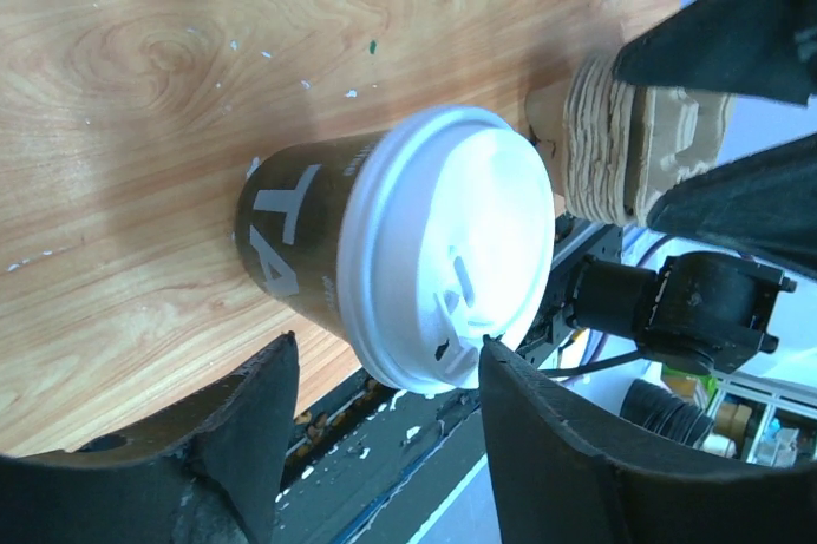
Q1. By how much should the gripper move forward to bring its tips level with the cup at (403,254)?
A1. 0.3in

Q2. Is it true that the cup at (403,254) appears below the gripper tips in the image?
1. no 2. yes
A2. 1

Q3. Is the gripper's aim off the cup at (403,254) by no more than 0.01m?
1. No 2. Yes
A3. 1

